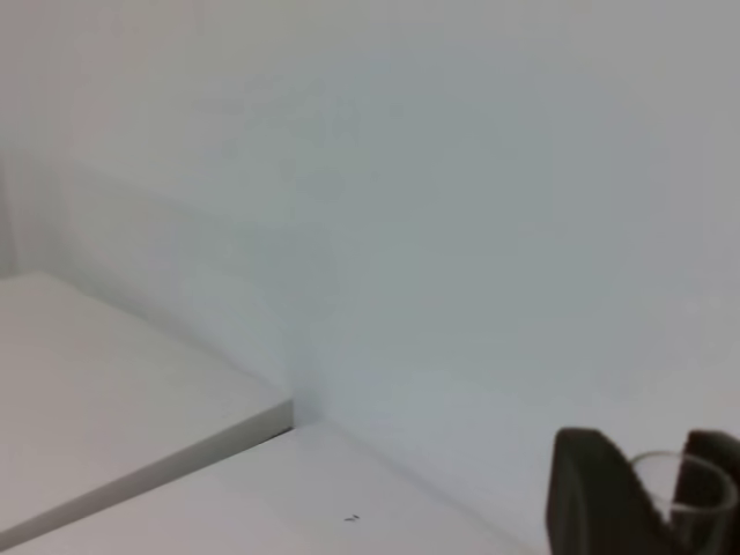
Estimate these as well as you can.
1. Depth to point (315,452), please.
57.3 cm.
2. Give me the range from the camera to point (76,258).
84.6 cm.
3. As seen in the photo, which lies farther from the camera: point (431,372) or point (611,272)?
Point (431,372).
